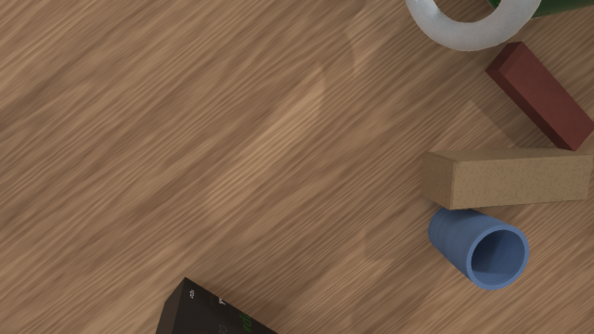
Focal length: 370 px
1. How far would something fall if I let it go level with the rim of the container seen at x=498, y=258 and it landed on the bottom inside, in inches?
1.3 inches.
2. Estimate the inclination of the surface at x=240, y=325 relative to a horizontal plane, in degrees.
90°.
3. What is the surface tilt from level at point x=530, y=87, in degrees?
0°.
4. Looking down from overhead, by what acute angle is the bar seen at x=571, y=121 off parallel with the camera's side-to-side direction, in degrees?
39°.
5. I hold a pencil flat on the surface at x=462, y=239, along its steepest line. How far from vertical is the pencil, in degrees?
2°.
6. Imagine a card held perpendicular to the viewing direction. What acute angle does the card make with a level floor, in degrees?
16°.
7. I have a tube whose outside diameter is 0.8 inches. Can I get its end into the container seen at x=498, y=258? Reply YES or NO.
YES.
